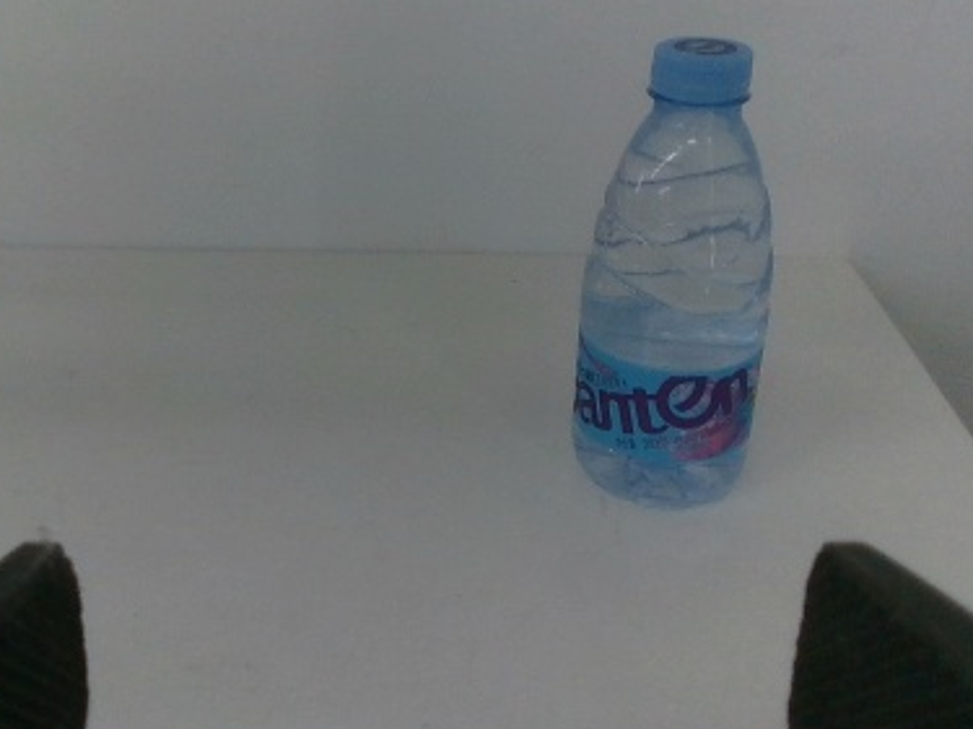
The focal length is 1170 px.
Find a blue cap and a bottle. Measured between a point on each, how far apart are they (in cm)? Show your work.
Blue cap: at (704, 63), depth ~ 37.7 cm
Bottle: at (675, 284), depth ~ 40.4 cm
Difference in the image plane ~ 7.0 cm
Depth difference = 40.4 - 37.7 = 2.7 cm
Straight-line distance = sqrt(difference in the image plane**2 + depth difference**2) = sqrt(7.0**2 + 2.7**2) = 7.5 cm
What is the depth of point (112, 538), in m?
0.429
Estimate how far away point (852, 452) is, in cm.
48.0
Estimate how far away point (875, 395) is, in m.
0.519
